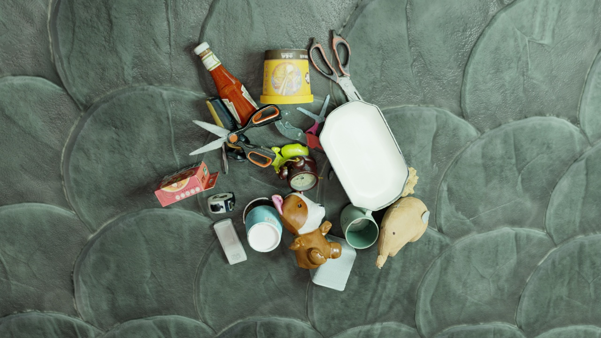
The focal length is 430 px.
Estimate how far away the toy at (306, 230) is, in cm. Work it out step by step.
Opposite edges: (291, 192), (322, 264)
Real span ≈ 18.8 cm
Apparent span = √((322 - 291)² + (264 - 192)²) = 78 px
Depth = focal length × real span / apparent span = 430 × 18.8 / 78 = 103.6 cm
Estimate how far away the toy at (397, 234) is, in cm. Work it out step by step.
Opposite edges: (377, 250), (429, 211)
Real span ≈ 16.0 cm
Apparent span = √((429 - 377)² + (250 - 211)²) = 65 px
Depth = focal length × real span / apparent span = 430 × 16.0 / 65 = 105.8 cm
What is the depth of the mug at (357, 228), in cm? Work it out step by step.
Opposite edges: (359, 207), (359, 249)
Real span ≈ 10.5 cm
Apparent span = 249 - 207 = 42 px
Depth = focal length × real span / apparent span = 430 × 10.5 / 42 = 107.5 cm
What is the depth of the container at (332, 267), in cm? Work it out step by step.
Opposite edges: (341, 238), (324, 286)
Real span ≈ 13.5 cm
Apparent span = √((341 - 324)² + (286 - 238)²) = 51 px
Depth = focal length × real span / apparent span = 430 × 13.5 / 51 = 113.8 cm
